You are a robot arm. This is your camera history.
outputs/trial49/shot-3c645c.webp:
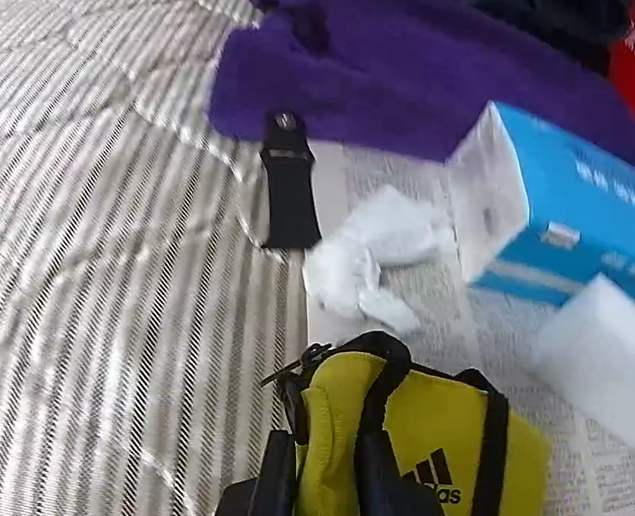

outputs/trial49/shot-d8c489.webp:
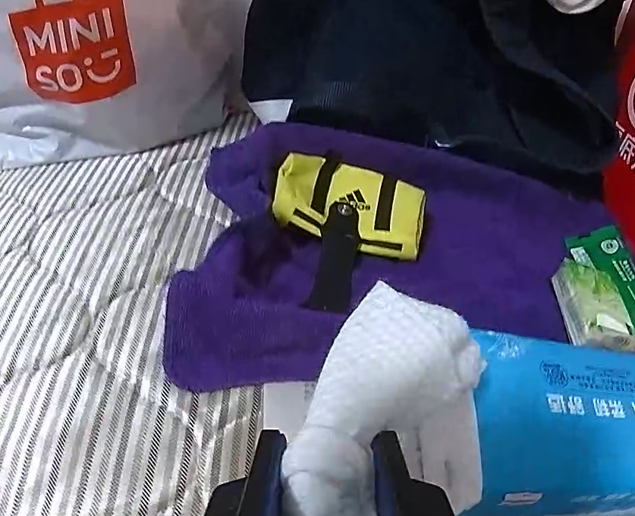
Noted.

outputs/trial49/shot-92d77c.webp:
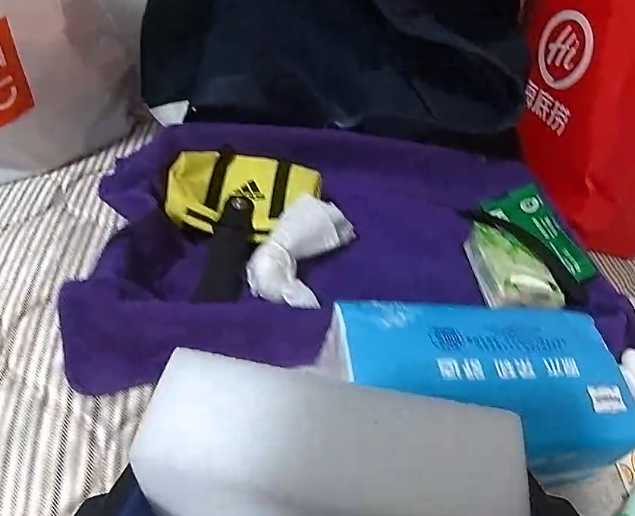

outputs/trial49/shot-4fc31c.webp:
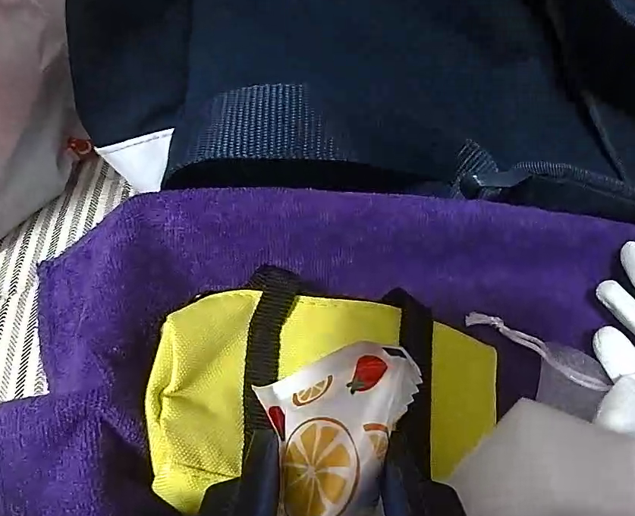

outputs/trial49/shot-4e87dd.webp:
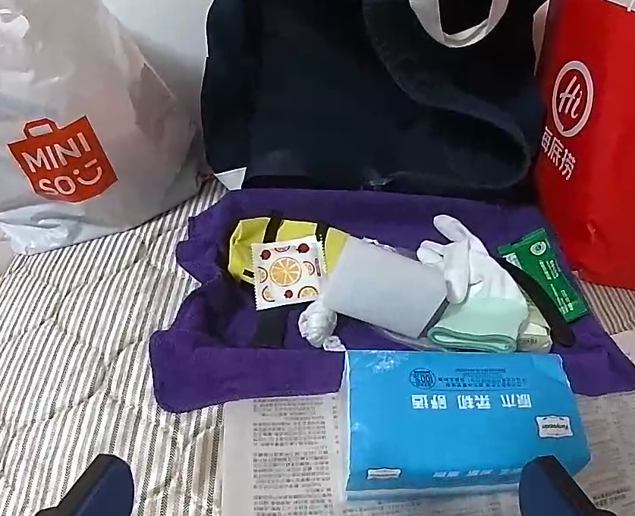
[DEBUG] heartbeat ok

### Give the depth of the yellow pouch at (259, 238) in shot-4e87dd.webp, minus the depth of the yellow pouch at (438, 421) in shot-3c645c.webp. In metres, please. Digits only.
0.297

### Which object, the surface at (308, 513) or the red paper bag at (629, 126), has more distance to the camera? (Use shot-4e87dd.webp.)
red paper bag at (629, 126)

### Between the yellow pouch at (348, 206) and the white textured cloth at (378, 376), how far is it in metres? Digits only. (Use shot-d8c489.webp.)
0.220

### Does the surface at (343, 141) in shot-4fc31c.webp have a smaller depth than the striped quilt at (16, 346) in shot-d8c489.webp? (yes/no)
Yes

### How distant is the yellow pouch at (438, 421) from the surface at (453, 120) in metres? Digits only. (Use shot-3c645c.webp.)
0.179

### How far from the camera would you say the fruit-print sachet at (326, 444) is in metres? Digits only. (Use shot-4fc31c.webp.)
0.106

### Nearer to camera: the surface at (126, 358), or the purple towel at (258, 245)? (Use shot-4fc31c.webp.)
surface at (126, 358)

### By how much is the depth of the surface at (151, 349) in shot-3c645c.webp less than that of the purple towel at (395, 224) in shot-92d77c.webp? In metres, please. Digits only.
0.199

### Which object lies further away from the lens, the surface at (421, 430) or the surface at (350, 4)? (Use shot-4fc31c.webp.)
surface at (350, 4)

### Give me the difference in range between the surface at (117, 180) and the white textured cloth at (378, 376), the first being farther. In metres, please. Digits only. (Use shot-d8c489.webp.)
0.235

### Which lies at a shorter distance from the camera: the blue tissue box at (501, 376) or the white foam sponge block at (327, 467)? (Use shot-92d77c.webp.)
white foam sponge block

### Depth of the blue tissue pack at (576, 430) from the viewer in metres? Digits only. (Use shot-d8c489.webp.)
0.174

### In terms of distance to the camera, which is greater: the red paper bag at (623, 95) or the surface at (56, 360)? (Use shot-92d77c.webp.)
red paper bag at (623, 95)

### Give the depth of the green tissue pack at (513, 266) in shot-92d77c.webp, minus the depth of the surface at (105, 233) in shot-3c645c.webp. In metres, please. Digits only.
0.117

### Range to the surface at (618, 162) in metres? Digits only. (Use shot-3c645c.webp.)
0.230

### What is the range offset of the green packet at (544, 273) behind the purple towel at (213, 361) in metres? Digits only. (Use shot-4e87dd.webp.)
0.094

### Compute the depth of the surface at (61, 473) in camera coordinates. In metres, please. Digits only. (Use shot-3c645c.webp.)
0.125

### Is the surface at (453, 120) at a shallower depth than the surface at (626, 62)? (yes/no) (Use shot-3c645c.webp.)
Yes

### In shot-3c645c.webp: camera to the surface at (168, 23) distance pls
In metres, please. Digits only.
0.298

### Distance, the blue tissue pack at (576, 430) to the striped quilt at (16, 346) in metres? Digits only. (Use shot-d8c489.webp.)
0.296

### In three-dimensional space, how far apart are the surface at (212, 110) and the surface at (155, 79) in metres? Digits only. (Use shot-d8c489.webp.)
0.086

